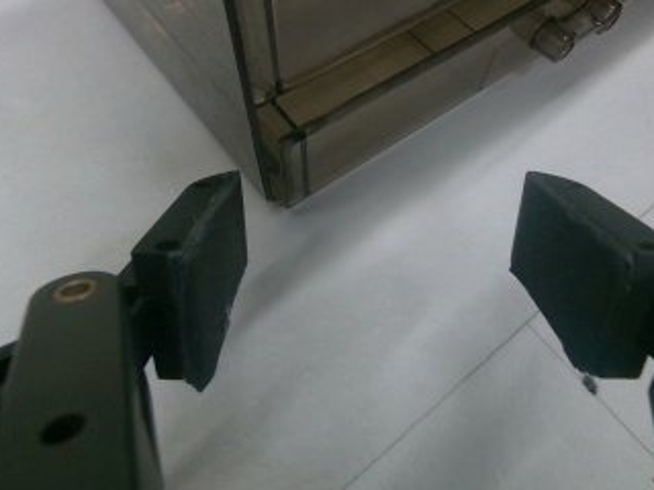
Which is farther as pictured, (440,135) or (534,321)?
(440,135)

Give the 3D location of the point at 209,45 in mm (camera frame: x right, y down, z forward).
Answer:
(-24, -41, 91)

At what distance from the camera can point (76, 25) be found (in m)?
0.160

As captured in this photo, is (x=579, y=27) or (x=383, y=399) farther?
(x=579, y=27)

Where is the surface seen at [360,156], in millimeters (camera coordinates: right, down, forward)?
(10, -26, 132)

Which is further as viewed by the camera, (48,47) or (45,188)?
(48,47)

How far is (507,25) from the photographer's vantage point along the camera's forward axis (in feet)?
0.418

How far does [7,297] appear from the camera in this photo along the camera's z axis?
4.59 inches

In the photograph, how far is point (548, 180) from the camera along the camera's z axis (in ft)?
0.286

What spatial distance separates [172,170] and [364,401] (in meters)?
0.086

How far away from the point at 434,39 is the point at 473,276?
0.215 feet

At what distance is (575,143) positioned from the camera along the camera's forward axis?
0.143 meters

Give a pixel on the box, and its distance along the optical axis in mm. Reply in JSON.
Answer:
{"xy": [360, 90], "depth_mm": 111}

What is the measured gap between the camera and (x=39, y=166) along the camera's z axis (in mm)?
134

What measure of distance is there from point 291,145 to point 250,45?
2.7 cm

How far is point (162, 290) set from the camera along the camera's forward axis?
7.3cm

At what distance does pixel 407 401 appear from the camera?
0.352 feet

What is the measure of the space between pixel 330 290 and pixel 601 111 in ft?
0.383
